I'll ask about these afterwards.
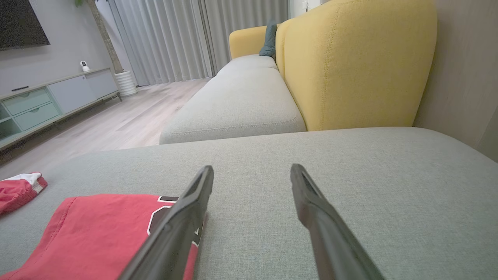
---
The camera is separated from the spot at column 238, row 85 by 106.8 centimeters.
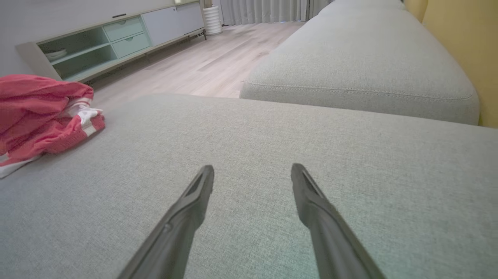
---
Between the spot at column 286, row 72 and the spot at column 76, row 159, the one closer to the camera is the spot at column 76, row 159.
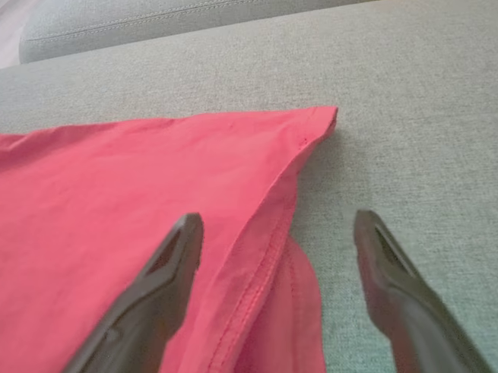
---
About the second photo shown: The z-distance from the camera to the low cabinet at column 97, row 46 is 169.7 centimeters.
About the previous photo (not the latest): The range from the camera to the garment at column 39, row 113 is 30.3 centimeters.
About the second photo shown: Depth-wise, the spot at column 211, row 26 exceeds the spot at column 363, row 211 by 280.1 centimeters.
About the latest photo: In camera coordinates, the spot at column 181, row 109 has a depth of 26.0 centimeters.
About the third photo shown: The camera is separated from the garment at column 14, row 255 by 20.0 centimeters.
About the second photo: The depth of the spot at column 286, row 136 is 25.2 centimeters.
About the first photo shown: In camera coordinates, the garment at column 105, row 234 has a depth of 23.8 centimeters.
